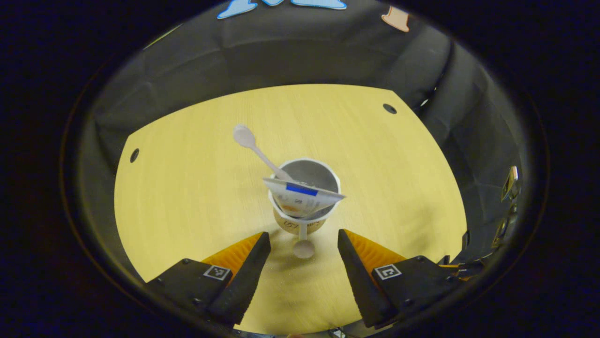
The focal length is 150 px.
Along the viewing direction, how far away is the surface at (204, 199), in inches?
about 9.1 inches
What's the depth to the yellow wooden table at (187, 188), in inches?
about 9.2 inches
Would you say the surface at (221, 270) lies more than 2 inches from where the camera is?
yes
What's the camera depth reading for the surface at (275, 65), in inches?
about 14.6 inches
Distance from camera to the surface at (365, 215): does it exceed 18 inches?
no
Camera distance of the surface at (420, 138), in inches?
about 13.7 inches
